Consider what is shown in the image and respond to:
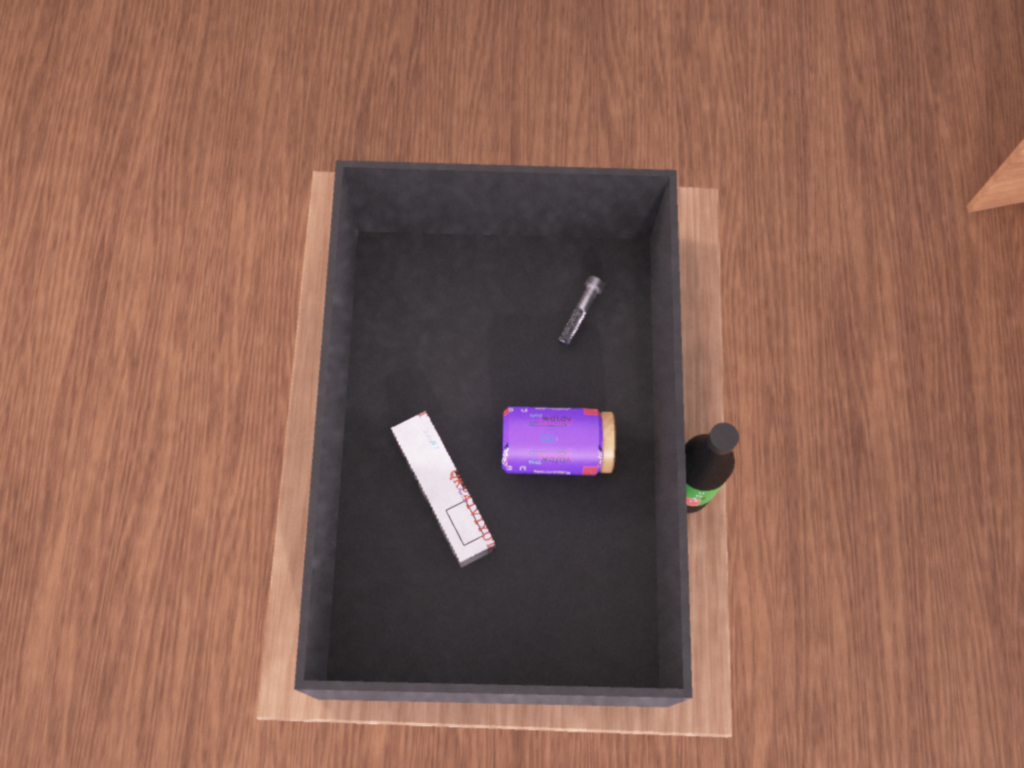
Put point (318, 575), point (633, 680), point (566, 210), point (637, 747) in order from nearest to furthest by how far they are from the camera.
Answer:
point (318, 575)
point (633, 680)
point (566, 210)
point (637, 747)

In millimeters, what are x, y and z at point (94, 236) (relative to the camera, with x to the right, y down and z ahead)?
(-813, -287, 2226)

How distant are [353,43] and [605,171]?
1.220 metres

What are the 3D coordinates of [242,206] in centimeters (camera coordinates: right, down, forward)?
(-53.2, -35.0, 225.3)

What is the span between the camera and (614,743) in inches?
76.46

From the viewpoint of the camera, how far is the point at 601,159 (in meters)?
2.305

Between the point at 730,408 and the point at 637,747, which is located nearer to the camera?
the point at 637,747

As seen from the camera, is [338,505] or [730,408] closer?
[338,505]

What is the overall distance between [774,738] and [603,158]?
3.770ft

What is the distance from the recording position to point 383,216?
1.451m

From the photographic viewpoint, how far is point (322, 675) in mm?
1276

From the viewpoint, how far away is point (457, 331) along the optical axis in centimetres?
145.0

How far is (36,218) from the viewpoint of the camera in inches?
88.00

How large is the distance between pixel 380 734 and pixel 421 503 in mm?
729

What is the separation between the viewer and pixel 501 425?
1.411 m

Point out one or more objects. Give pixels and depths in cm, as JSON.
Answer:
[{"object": "bolt", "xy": [581, 309], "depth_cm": 144.3}, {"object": "box", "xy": [443, 489], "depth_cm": 134.5}]

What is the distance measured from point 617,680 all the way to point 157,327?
4.095 ft

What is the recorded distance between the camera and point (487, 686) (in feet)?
3.768
